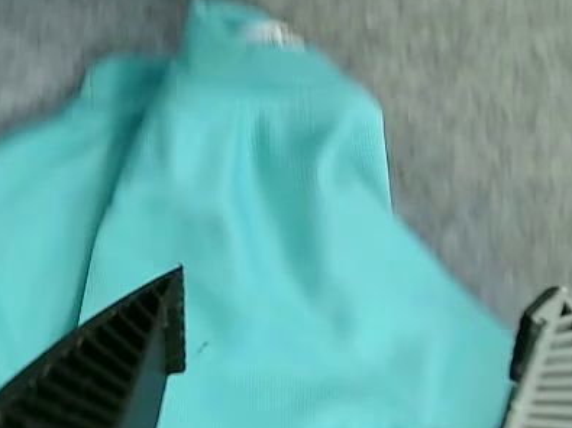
> Could you figure out which of the surface at <232, 418> and the surface at <45, 73> is farther away? Tell me briefly.
The surface at <232, 418>, it's more distant.
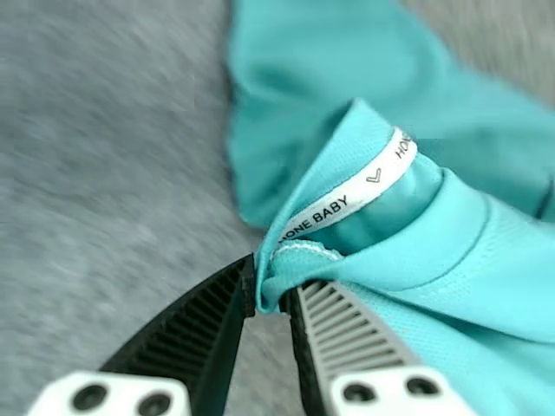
> Could you figure out which of the surface at <425, 282> and the surface at <146, 191> is farther away? Tell me briefly.
The surface at <146, 191>, it's more distant.
